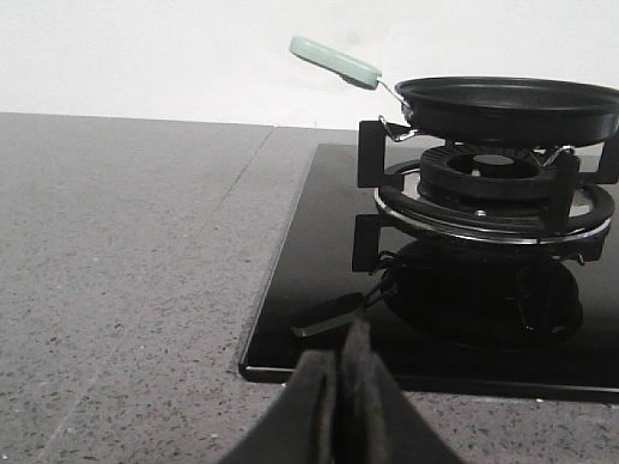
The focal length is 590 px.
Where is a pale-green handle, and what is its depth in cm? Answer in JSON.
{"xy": [358, 72], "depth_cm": 39.2}
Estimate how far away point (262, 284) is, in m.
0.330
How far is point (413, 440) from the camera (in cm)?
8.4
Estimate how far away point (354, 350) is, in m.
0.117
